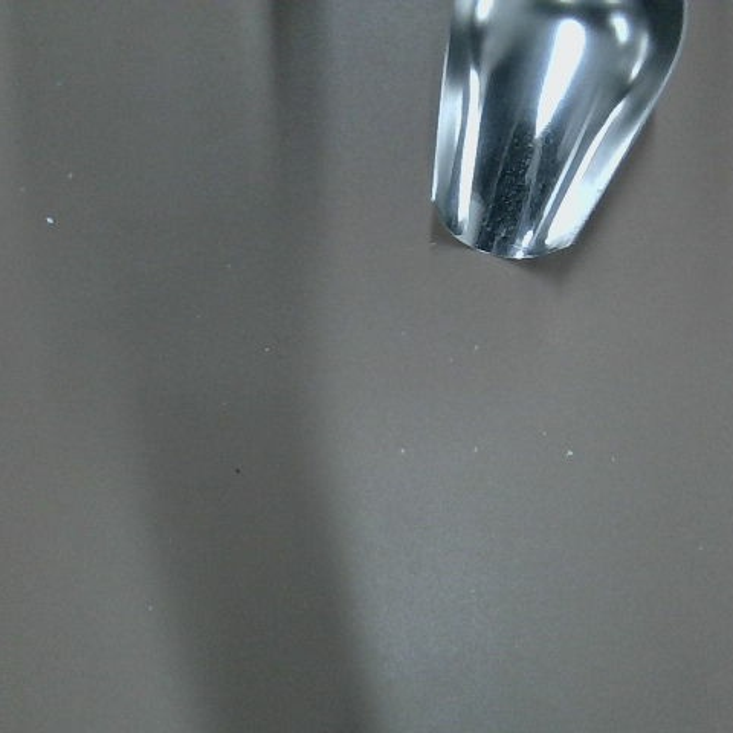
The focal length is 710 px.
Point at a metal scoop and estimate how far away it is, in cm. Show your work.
Position in the image: (552, 87)
Edge pixels: (440, 114), (636, 132)
Size in pixels = sqrt((636 - 440)^2 + (132 - 114)^2) = 197 px
Real size ≈ 8.7 cm
Depth = focal length * real size / size in pixels = 710 * 8.7 / 197 = 31.4 cm
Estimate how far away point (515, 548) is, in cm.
35.0
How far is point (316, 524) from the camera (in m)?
0.348
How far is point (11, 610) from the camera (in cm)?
35.1
